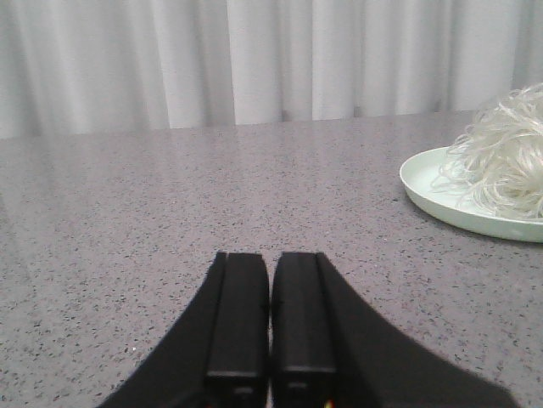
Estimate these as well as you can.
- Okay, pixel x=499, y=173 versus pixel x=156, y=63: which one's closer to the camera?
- pixel x=499, y=173
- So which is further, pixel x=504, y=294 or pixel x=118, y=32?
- pixel x=118, y=32
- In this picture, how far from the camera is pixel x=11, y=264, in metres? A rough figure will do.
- 0.32 m
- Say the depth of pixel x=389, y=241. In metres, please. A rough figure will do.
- 0.31 m
